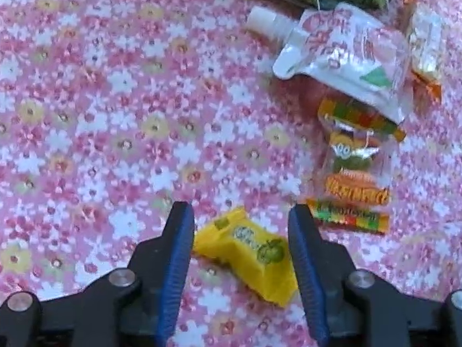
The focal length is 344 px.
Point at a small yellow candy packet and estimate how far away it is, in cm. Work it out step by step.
Pixel: (252, 250)
Opposite edges: (236, 277), (268, 230)
Size in the image = sqrt((268 - 236)**2 + (277 - 230)**2) = 57 px
Real size ~ 2.2 cm
Depth = focal length * real size / size in the image = 344 * 2.2 / 57 = 13.3 cm
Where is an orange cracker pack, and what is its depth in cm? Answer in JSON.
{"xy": [423, 38], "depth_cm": 22.4}
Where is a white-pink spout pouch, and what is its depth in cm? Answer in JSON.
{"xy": [342, 56], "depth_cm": 16.6}
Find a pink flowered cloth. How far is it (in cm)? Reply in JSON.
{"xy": [28, 78], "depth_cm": 14.5}
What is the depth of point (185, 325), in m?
0.110
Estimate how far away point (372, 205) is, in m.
0.159
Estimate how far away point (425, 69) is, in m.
0.212
